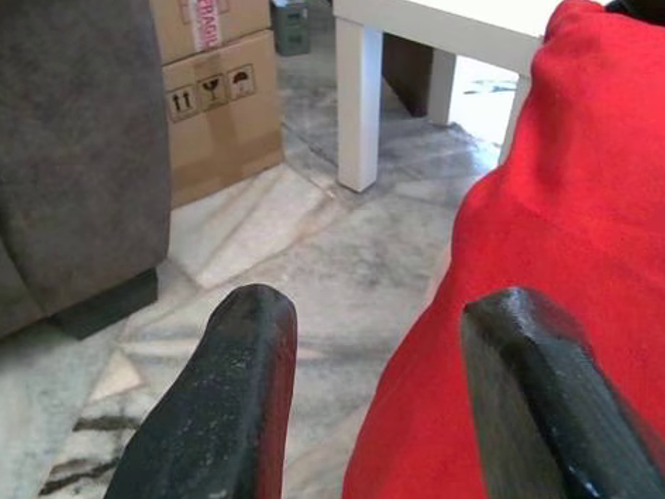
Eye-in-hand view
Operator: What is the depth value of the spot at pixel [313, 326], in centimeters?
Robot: It's about 76.5cm away.
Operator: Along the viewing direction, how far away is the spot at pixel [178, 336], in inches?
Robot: I'd estimate 29.7in.
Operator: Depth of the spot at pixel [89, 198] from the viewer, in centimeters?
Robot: Close to 61.8cm.
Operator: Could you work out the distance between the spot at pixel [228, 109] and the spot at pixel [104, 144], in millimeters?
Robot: About 337mm, straight-line.
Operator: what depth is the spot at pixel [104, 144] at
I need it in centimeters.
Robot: 59.9cm from the camera.
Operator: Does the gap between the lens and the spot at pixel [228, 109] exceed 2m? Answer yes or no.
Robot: No
